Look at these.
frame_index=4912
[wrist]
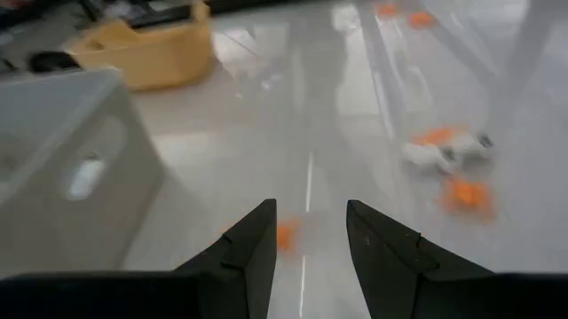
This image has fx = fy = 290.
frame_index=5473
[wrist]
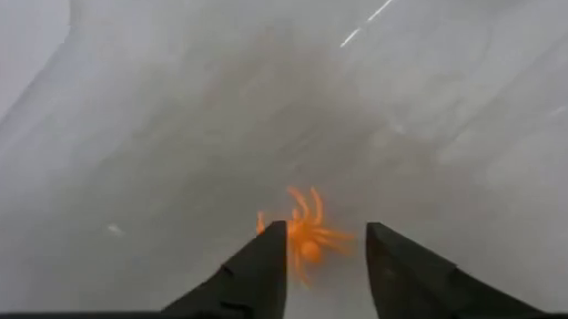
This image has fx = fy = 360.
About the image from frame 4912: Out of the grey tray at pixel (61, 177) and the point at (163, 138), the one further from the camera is the point at (163, 138).
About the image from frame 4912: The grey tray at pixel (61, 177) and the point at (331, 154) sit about 16 cm from each other.
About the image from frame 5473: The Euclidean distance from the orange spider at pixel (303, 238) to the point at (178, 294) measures 5 cm.
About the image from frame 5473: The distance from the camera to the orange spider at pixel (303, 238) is 12 cm.
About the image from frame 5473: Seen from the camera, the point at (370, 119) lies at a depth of 12 cm.
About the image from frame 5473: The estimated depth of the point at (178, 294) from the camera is 13 cm.
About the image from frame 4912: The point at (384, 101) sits 24 cm from the camera.
